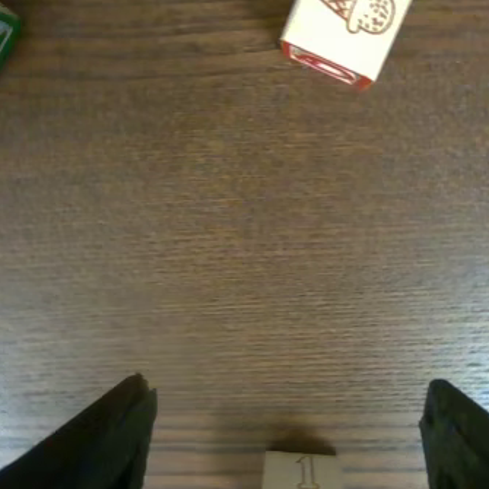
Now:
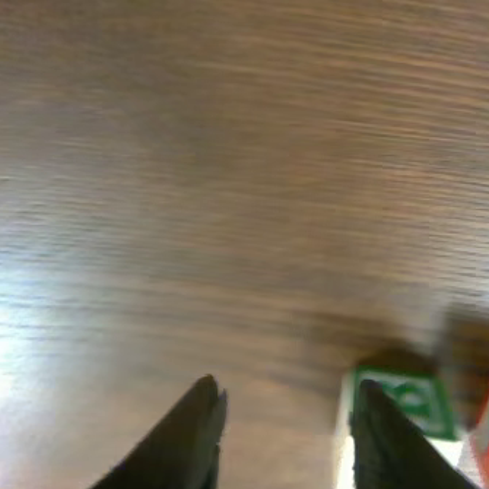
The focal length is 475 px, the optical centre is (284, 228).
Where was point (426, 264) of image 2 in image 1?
[2, 378]
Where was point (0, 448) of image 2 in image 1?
out of view
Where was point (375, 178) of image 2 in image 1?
out of view
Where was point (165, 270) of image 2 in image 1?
out of view
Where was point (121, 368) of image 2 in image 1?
out of view
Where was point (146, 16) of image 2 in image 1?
out of view
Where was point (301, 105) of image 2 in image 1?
out of view
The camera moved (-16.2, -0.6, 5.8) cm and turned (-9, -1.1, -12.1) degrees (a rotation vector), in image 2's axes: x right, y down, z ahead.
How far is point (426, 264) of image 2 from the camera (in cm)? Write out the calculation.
Match in image 1: (2, 378)
Lens distortion: small
With the camera's turn undone = (2, 378) rotated by (9, 1.1, 12.1) degrees = (5, 240)
Parallax in x = 5 − 426 = -421 px
Pixels from centre = 5 − 284 = -279 px
Depth = (focal length × move right − pixels from centre × move ahead) / parallax = (475 × (-16.2) − (-279) × 5.8) / (-421) = (-7695 − (-1618.2)) / (-421) = -6076.8 / (-421) = 14.4 cm
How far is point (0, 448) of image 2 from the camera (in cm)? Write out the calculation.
Match in image 1: out of view, so can't triangulate
Depth ≈ 18.4 cm
